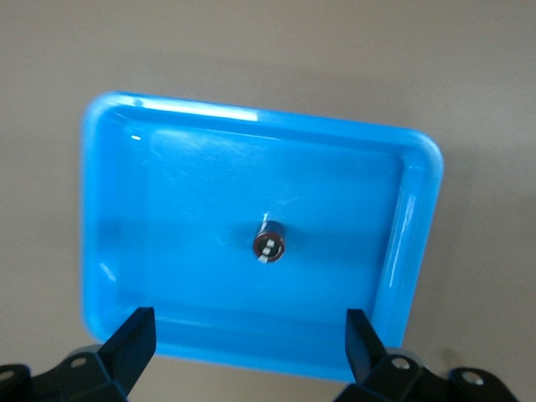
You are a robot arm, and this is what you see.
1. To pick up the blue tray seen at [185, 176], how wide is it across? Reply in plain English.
Measured across, the blue tray seen at [185, 176] comes to 331 mm.
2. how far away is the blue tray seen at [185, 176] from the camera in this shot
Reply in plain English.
The depth of the blue tray seen at [185, 176] is 331 mm.
